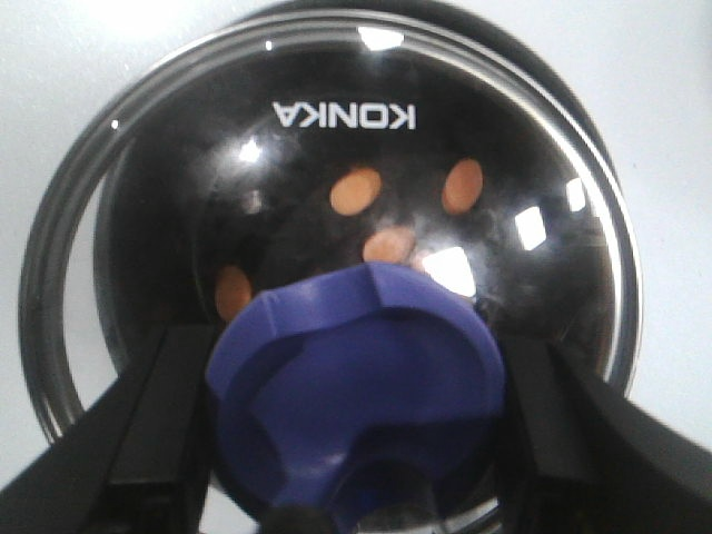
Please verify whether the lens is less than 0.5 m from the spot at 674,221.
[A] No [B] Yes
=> B
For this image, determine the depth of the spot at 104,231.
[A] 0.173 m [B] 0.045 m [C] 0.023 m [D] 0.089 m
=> A
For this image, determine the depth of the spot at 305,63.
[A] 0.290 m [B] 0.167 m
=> B
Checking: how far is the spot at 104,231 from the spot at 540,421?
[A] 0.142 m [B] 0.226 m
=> A
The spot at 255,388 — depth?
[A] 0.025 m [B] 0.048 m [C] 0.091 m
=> C
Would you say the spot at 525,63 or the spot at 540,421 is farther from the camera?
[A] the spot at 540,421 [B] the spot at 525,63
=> B
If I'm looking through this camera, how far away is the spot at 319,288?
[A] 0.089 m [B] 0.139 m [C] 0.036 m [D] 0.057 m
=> A
